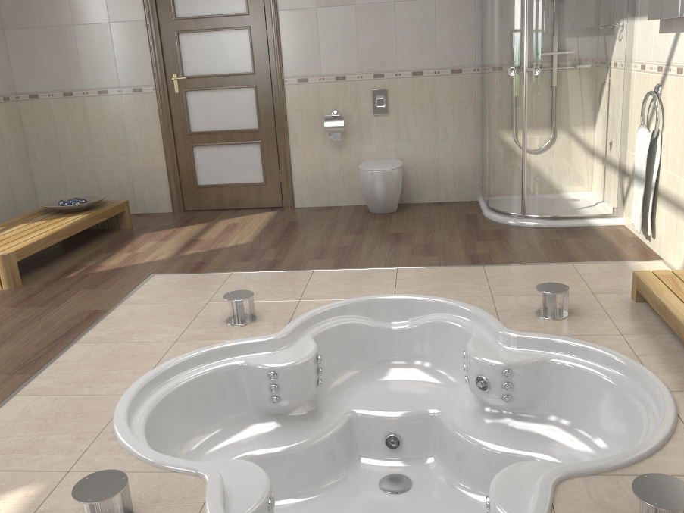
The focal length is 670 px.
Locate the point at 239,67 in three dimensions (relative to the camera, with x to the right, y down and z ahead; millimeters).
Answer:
(-823, -1519, 5415)

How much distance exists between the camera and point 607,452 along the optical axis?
2.66 m

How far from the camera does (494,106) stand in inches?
185

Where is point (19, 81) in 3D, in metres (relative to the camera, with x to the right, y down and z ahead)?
(-2.68, -1.46, 5.62)

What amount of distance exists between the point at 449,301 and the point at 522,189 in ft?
5.33

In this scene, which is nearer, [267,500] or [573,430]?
[267,500]

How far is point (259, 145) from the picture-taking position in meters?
5.59

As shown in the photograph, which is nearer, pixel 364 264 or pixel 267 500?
pixel 267 500

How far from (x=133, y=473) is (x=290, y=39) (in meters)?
3.95

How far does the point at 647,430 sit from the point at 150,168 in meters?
4.56

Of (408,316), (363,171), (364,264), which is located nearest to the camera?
(408,316)

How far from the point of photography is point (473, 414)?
10.1 ft

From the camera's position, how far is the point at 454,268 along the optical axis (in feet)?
12.7

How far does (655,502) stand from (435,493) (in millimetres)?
1417

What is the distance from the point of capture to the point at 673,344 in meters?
2.76

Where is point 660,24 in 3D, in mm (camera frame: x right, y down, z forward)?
(1778, -1292, 3719)

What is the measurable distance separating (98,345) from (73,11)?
11.2 ft

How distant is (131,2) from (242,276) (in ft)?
8.97

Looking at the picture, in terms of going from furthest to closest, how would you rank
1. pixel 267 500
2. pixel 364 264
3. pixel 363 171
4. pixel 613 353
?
pixel 363 171, pixel 364 264, pixel 613 353, pixel 267 500

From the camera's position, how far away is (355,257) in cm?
422

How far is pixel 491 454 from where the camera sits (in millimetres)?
2845

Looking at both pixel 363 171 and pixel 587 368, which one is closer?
pixel 587 368

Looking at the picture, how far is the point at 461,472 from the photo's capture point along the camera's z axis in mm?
2971
